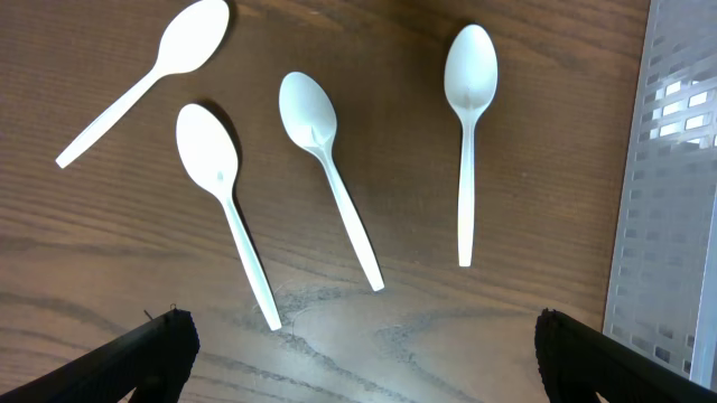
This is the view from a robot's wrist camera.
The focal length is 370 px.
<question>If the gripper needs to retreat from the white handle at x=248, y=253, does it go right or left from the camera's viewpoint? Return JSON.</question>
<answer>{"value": "right"}</answer>
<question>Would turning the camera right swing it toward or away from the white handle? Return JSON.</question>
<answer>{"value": "away from"}</answer>
